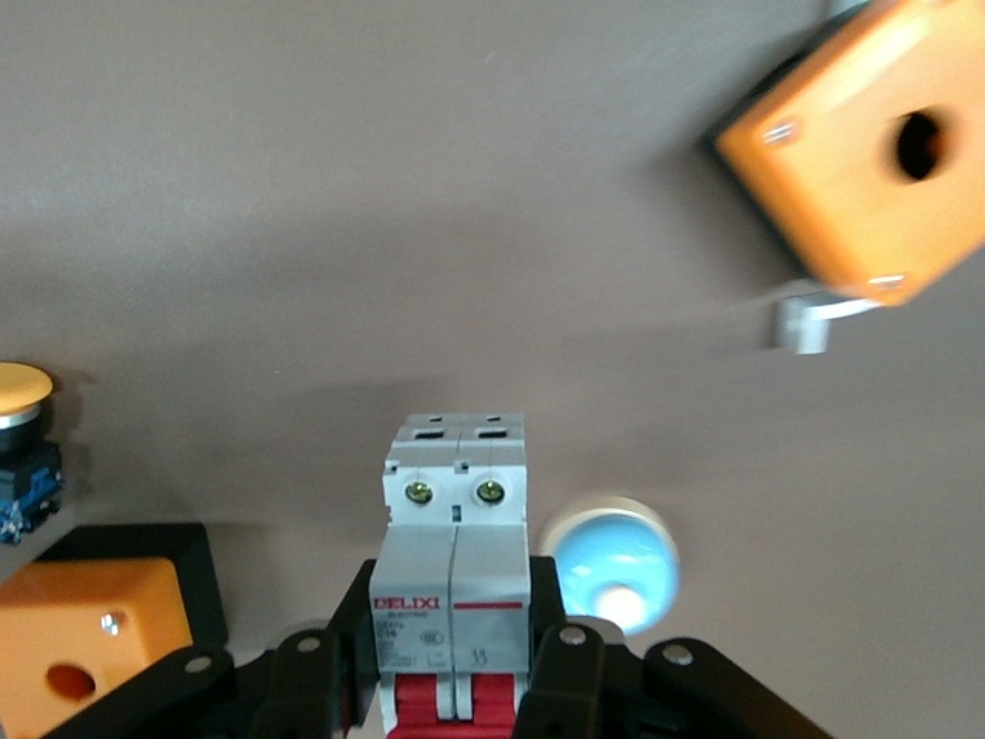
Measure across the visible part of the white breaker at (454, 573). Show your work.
Physical size: about 3.5 cm
Endpoints: (374, 573), (528, 573)
Size in the image = 528 - 374 = 154 px
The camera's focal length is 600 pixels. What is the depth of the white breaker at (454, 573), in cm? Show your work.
Distance from the camera = focal length * physical size / size in the image = 600 * 3.5 / 154 = 13.6 cm
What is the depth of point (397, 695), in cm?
13.5
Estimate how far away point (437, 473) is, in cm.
14.8
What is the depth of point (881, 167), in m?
0.191
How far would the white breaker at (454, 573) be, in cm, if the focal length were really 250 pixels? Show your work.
Distance from the camera = focal length * physical size / size in the image = 250 * 3.5 / 154 = 5.7 cm
